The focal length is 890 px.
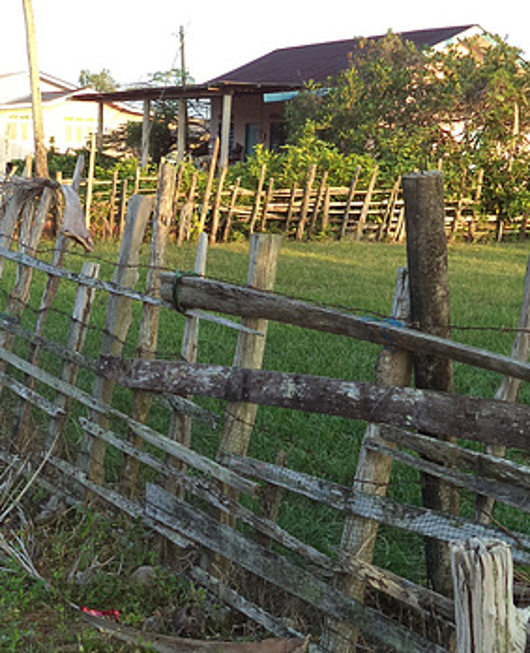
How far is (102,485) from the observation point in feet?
15.3

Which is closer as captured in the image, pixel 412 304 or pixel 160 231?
pixel 412 304

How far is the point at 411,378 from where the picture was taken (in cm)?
337

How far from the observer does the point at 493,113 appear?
832 inches

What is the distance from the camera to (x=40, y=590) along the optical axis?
4.13 meters

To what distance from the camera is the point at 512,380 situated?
368 centimetres

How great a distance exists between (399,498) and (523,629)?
2.63 m

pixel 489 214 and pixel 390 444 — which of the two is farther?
pixel 489 214

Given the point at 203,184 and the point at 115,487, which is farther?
the point at 203,184

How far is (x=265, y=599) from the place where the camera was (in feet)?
12.5

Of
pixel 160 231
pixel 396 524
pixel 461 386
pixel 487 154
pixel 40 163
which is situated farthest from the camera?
pixel 487 154

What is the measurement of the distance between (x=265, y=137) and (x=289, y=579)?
26.7m

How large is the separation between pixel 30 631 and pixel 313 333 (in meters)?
5.60

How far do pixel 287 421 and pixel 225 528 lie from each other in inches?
98.0

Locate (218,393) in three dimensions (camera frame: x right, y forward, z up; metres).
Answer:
(-0.20, 3.68, -0.28)

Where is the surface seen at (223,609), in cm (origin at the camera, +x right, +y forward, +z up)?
(-18, 385, -125)

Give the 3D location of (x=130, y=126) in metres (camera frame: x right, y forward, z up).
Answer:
(-4.93, 32.44, 7.28)

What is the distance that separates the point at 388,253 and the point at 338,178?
3108 millimetres

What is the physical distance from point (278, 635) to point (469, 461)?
1.22m

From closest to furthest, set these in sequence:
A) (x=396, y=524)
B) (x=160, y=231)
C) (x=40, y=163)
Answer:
(x=396, y=524), (x=160, y=231), (x=40, y=163)

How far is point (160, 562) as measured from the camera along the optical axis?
4231mm

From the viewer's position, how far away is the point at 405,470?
18.0ft

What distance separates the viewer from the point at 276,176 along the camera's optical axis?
19.0m
